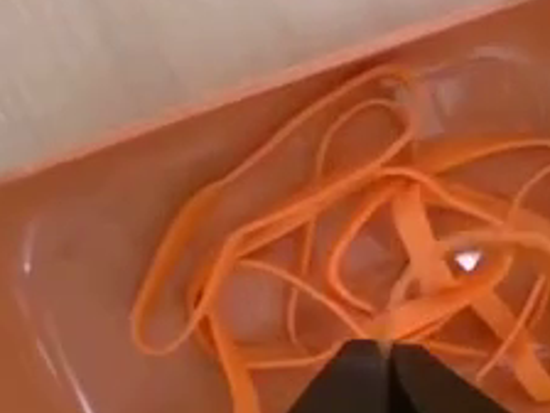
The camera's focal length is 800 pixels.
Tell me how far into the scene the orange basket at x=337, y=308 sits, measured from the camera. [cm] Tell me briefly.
I'd say 16.8 centimetres.
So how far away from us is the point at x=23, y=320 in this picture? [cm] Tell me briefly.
Its depth is about 16.9 centimetres.
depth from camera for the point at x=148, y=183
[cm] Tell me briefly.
Approximately 17.1 centimetres.
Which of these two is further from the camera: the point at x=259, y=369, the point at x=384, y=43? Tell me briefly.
The point at x=259, y=369 sits farther back.
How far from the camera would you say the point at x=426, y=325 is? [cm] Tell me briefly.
About 17.0 centimetres from the camera.
